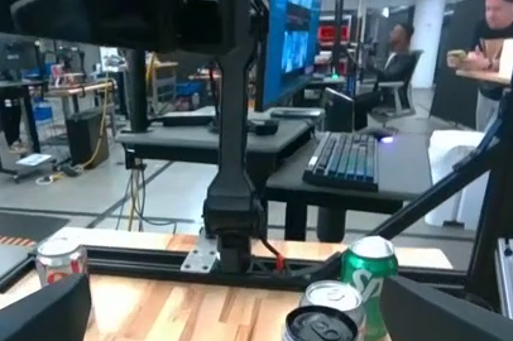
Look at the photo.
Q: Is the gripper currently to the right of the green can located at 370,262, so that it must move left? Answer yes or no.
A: No.
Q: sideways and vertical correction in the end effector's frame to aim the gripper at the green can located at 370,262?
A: Move the gripper 7.5in right and 6.1in down.
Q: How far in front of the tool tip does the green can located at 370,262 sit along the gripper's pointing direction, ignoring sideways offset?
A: 13.4in more.
